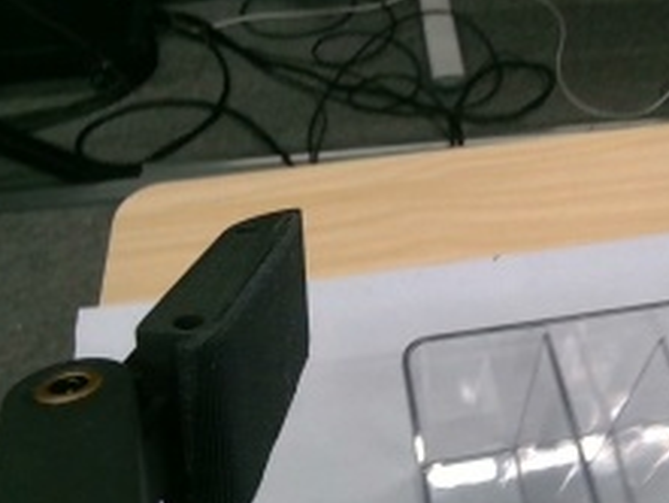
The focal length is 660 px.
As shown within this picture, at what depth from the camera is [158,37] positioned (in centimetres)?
151.5

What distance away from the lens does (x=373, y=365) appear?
29.5 centimetres

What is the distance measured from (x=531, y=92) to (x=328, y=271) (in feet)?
3.435

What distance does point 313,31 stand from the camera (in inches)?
58.00

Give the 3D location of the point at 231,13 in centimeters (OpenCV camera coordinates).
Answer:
(-22.2, -53.4, 154.0)

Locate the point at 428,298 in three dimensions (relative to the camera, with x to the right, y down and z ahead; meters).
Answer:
(0.045, 0.022, 0.310)

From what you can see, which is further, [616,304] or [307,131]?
[307,131]

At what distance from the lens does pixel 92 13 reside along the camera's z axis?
1.259 m

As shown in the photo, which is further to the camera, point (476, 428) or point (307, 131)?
point (307, 131)

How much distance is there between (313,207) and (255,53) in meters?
1.154

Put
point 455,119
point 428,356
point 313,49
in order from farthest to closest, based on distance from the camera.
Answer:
point 313,49 > point 455,119 > point 428,356

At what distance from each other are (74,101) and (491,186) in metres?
1.228

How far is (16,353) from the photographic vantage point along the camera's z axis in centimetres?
109.2

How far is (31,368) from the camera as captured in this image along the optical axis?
3.522 ft

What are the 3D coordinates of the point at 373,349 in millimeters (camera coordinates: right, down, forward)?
(19, 44, 299)

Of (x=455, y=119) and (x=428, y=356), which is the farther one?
(x=455, y=119)

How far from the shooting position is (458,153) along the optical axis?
1.279ft

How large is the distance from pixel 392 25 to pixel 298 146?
40.4 cm

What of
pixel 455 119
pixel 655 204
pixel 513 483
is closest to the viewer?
pixel 513 483

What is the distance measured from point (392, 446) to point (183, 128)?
1157 mm

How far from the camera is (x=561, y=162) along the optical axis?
376 mm

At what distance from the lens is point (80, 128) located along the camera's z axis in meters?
1.368

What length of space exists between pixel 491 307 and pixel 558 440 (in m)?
0.069
